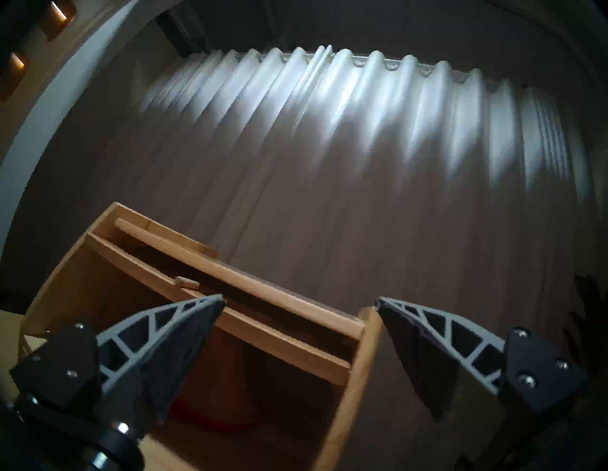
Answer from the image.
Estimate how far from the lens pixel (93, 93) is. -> Close to 156.7cm.
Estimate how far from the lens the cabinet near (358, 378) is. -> Close to 17.2cm.
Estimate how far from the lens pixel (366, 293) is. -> Close to 99.3cm.
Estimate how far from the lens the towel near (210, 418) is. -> Close to 25.8cm.
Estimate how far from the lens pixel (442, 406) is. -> Close to 6.1cm.
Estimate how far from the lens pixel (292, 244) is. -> Close to 114.7cm.
